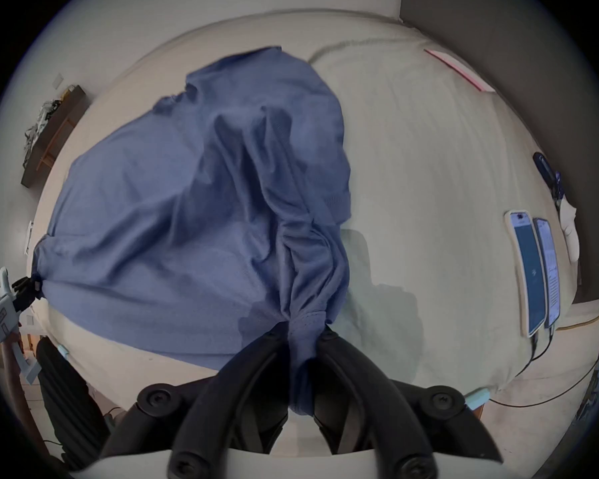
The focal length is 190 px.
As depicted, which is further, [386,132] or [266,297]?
[386,132]

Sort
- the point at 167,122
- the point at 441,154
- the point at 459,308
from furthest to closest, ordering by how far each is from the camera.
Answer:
the point at 167,122, the point at 441,154, the point at 459,308

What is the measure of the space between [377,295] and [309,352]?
67 mm

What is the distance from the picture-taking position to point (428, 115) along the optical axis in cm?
17.0

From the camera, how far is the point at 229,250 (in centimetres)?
13.4

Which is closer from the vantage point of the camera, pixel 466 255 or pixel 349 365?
pixel 349 365

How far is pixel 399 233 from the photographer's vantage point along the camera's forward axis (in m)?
0.130

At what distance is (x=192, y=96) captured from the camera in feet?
0.576

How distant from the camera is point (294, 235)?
0.126 metres

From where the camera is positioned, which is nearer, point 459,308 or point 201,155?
point 459,308

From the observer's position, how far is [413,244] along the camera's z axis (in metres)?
0.127

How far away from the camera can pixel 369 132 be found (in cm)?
16.0

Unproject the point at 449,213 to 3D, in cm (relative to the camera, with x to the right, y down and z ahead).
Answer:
(13.2, -2.4, 13.2)

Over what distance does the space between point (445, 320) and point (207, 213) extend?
21.1 cm

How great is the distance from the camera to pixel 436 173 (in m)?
0.144

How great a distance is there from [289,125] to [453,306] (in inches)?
8.37

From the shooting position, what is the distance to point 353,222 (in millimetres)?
137

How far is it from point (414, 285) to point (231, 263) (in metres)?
0.135

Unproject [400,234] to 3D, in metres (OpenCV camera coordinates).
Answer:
(0.077, -0.004, 0.130)

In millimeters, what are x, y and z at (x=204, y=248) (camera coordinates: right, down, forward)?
(-76, 7, 139)

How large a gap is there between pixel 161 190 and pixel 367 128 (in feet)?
0.699

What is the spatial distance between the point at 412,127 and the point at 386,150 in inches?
2.37

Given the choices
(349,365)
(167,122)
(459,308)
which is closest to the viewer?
(349,365)
